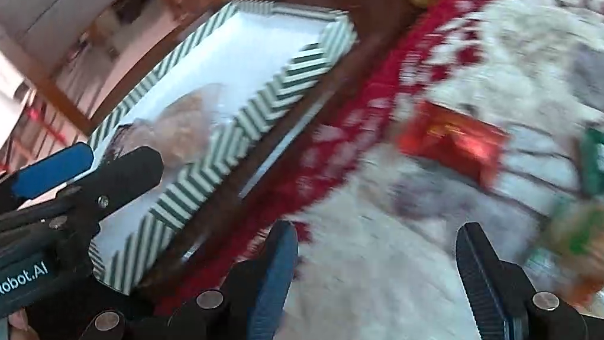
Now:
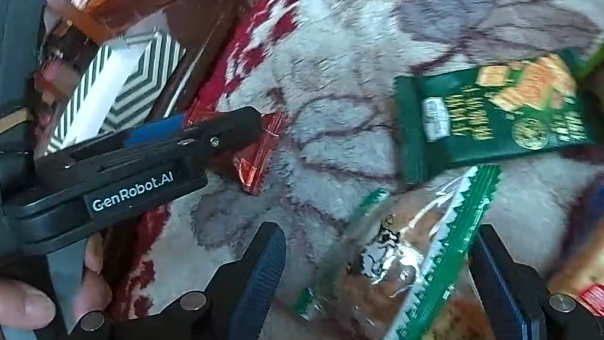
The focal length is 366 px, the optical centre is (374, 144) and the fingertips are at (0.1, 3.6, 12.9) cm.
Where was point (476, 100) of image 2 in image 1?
out of view
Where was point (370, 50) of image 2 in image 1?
[553, 101]
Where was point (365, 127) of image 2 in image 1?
[554, 154]
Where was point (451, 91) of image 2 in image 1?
out of view
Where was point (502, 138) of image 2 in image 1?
out of view
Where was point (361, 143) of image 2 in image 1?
[551, 164]
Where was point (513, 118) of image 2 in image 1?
out of view
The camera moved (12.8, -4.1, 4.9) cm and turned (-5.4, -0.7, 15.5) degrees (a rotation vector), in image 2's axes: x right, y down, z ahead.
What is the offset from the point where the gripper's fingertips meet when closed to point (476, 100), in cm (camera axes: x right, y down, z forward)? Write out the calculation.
Same point in image 1: out of view, so can't triangulate
Depth ≈ 15.6 cm
Right of the camera ≈ 4.5 cm
Down from the camera ≈ -1.9 cm
Offset = (right, down, depth) - fingertips = (4.5, -1.9, 15.6) - (0.1, 3.6, 12.9) = (4.4, -5.5, 2.7) cm
Between the fingers? no
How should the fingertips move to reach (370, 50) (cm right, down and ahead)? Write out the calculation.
Same point in image 1: (553, 101)
Lens distortion: too large to triangulate
Depth ≈ 20.8 cm
Right of the camera ≈ -0.3 cm
Down from the camera ≈ -5.5 cm
Offset = (right, down, depth) - fingertips = (-0.3, -5.5, 20.8) - (0.1, 3.6, 12.9) = (-0.4, -9.1, 7.9) cm
Between the fingers? no
